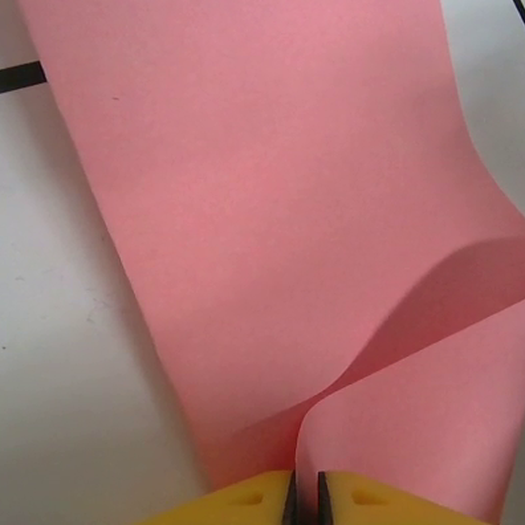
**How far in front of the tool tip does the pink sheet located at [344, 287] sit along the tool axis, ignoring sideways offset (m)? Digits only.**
0.029

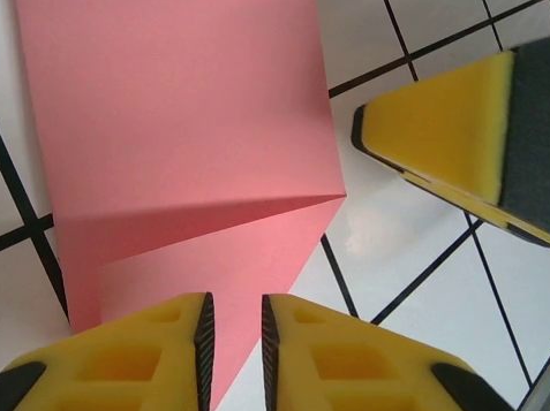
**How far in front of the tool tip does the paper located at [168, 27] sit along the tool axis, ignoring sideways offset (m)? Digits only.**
0.098

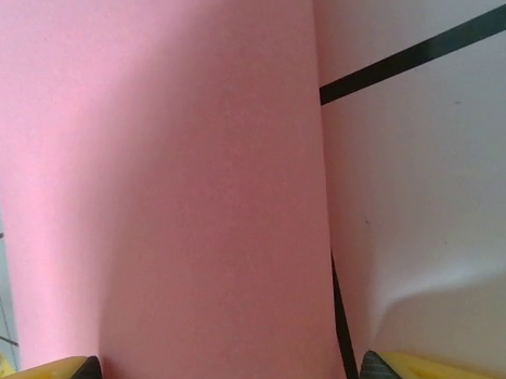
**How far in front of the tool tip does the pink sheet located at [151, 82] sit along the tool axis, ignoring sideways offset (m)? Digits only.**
0.022

